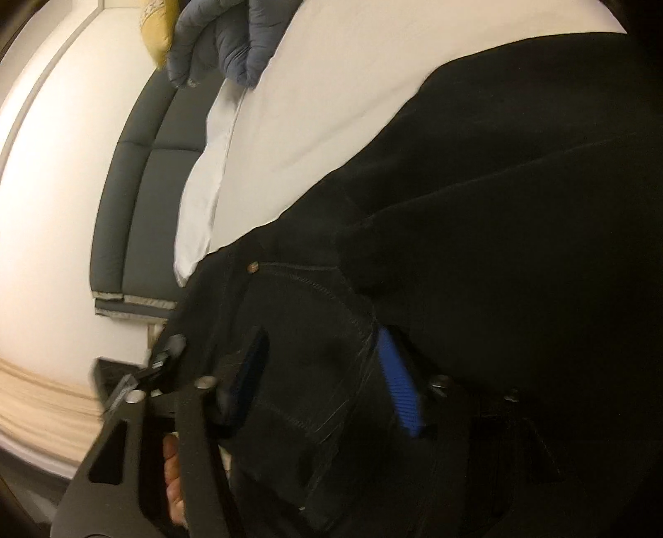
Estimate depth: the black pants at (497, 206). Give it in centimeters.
Approximately 7.9 centimeters.
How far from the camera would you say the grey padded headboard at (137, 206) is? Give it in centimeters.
Approximately 103.9 centimeters.
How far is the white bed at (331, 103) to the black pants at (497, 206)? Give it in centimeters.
Approximately 17.2 centimeters.
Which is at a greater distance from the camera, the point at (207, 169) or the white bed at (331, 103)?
The point at (207, 169).
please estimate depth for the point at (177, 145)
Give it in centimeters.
Approximately 109.6 centimeters.
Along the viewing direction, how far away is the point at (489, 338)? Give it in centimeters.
Approximately 8.0 centimeters.
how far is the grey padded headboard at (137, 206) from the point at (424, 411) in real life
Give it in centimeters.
Approximately 147.9 centimeters.
